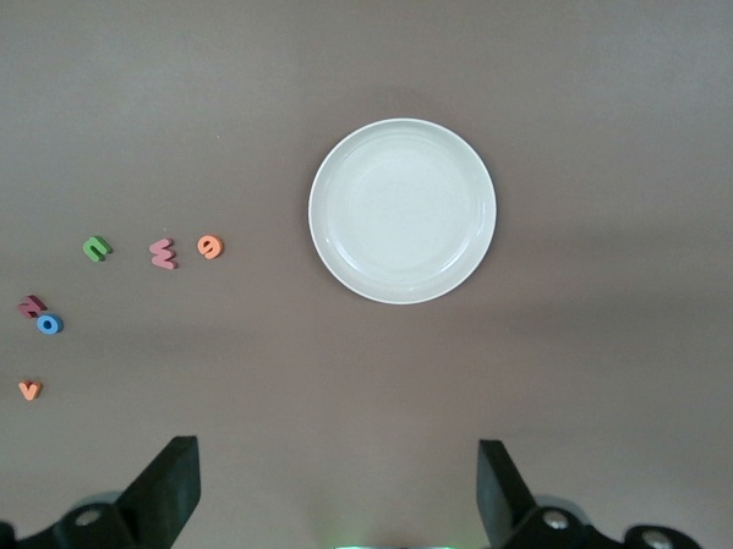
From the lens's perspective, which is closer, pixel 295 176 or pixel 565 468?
pixel 295 176

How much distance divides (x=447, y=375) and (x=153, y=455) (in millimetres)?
407

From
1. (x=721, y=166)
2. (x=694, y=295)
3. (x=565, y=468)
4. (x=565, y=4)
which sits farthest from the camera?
(x=565, y=468)

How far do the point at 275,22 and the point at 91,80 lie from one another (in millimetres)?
207

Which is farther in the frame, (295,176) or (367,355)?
(367,355)

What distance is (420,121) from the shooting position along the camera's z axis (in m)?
0.48

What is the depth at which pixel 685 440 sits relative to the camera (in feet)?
1.94

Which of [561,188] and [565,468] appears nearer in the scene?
[561,188]

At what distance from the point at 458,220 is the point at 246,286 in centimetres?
25.6

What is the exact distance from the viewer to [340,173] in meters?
0.51

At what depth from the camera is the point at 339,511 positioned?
649 mm

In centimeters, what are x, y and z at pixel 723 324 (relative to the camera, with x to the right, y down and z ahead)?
(42.2, 5.9, 54.7)

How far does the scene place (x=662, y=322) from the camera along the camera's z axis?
0.55m

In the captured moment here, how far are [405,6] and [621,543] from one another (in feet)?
1.61

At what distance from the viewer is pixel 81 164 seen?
52.8 centimetres

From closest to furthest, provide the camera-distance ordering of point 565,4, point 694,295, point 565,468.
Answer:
point 565,4, point 694,295, point 565,468

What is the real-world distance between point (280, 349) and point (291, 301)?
0.06 m

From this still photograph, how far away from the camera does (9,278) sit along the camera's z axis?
22.47 inches

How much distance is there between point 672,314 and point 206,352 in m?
0.56

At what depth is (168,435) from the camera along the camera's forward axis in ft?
2.05

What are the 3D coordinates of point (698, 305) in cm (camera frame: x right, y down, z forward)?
(38.7, 3.6, 54.2)

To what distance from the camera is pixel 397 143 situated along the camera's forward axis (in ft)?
1.64

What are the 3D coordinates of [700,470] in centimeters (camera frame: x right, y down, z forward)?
(43.6, 25.6, 60.3)
